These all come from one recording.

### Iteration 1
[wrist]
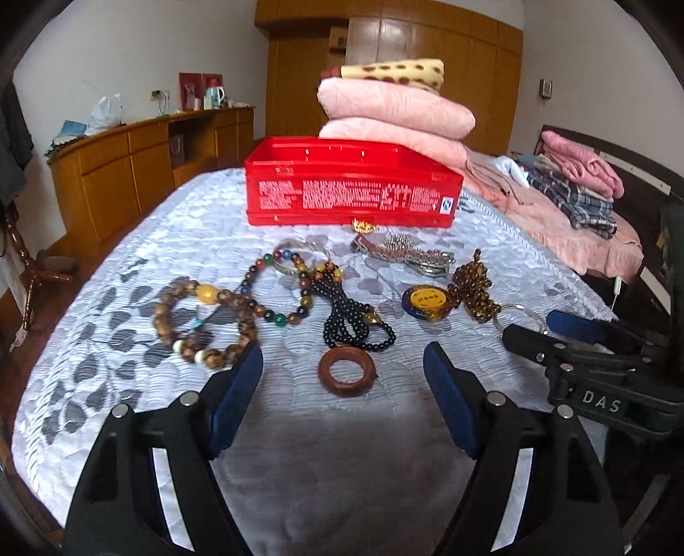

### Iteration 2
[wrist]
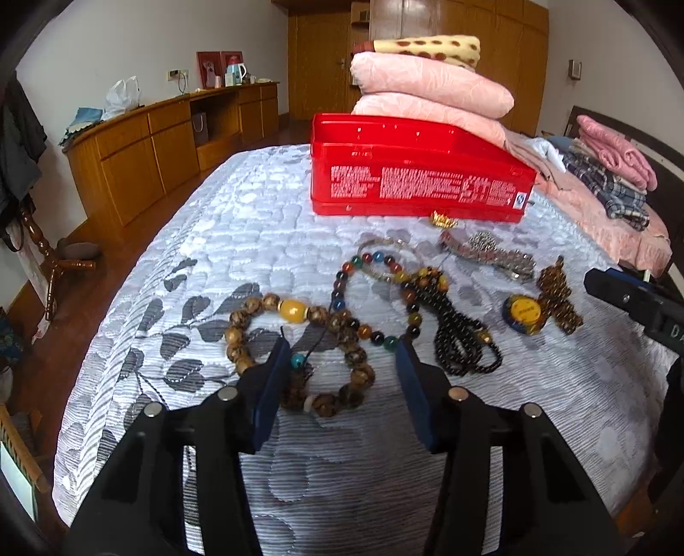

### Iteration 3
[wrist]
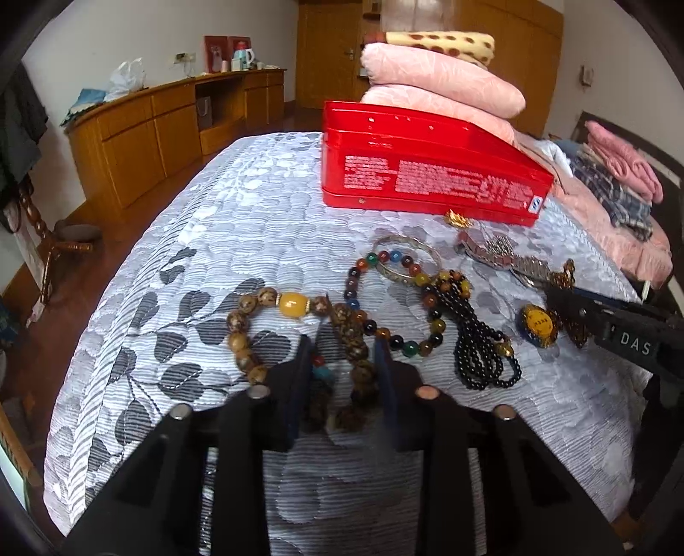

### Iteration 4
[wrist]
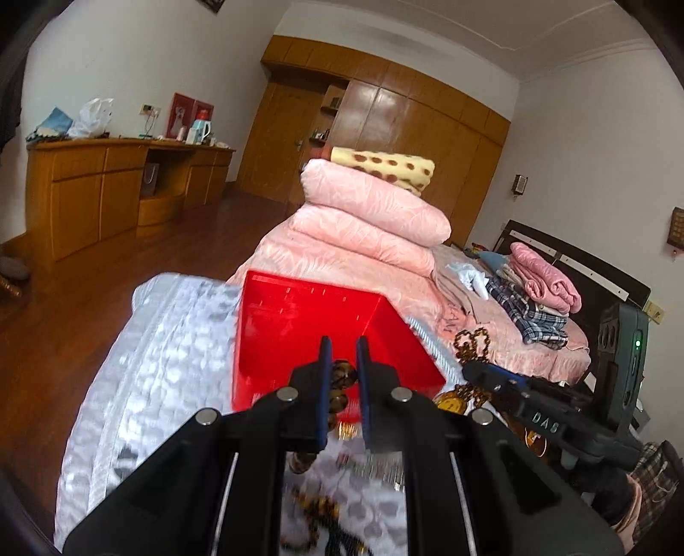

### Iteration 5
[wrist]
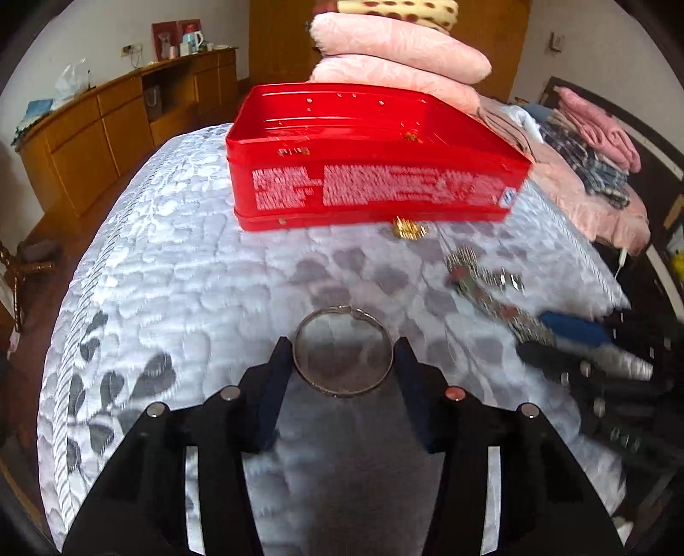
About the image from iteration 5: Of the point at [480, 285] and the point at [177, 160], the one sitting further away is the point at [177, 160].
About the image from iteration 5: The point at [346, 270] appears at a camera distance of 6.3 inches.
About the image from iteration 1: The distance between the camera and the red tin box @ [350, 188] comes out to 10.0 inches.
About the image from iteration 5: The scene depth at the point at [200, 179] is 8.5 inches.
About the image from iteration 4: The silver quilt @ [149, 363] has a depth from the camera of 9.0 inches.
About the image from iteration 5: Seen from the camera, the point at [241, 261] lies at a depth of 6.2 inches.
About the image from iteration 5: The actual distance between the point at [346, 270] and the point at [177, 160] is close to 10.1 inches.
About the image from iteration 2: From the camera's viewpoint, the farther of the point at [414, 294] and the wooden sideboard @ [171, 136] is the wooden sideboard @ [171, 136].
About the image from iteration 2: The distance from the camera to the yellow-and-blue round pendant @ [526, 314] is 5.7 inches.
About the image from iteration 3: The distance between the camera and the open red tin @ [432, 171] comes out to 7.7 inches.
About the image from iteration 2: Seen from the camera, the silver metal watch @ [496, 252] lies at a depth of 8.0 inches.
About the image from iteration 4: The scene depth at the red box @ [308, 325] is 16.7 inches.
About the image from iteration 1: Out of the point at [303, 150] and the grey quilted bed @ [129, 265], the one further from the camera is the point at [303, 150].
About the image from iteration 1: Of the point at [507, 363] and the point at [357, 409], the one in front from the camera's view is the point at [357, 409].
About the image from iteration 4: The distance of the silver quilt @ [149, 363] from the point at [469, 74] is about 170.9 inches.
